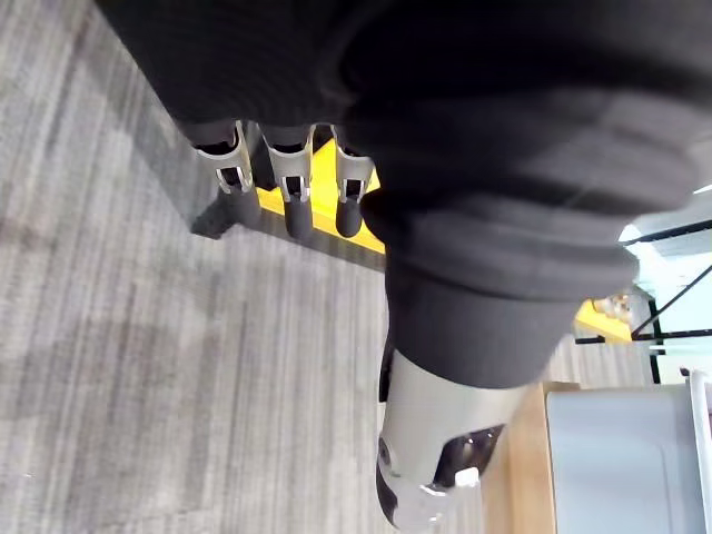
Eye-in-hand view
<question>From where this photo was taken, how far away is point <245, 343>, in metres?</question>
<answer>Around 0.608 m.</answer>
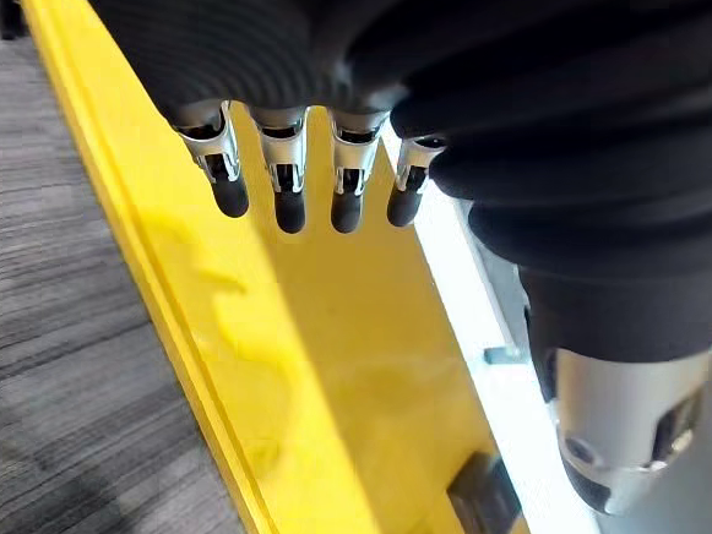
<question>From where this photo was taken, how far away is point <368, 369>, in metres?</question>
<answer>Around 0.507 m.</answer>
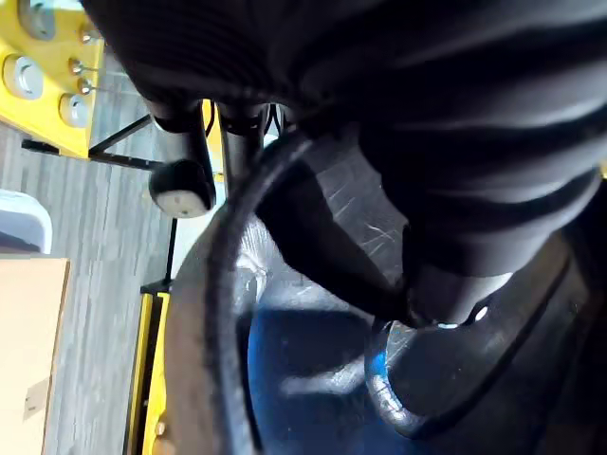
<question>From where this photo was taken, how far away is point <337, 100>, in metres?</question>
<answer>Around 0.061 m.</answer>
